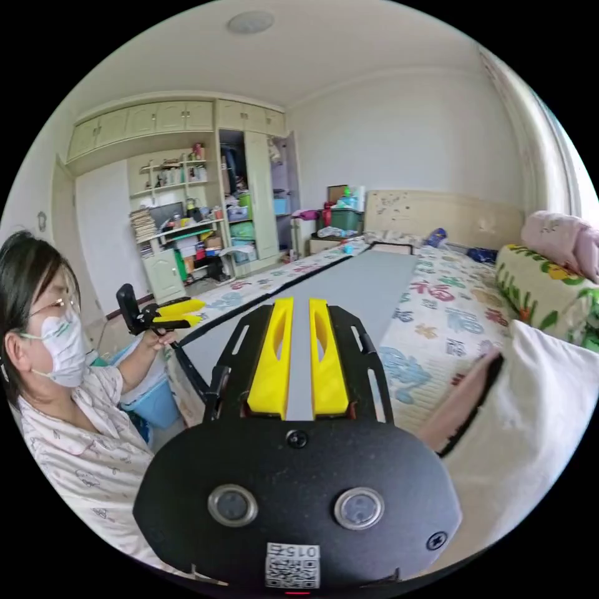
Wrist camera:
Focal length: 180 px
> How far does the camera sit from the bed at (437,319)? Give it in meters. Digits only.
0.667
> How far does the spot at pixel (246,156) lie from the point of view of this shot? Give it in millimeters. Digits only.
3043
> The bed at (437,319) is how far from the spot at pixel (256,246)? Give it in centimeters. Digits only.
400.9
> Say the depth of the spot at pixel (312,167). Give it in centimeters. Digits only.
339.9
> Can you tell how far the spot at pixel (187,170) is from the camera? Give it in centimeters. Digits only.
281.0
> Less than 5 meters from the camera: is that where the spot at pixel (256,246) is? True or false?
true
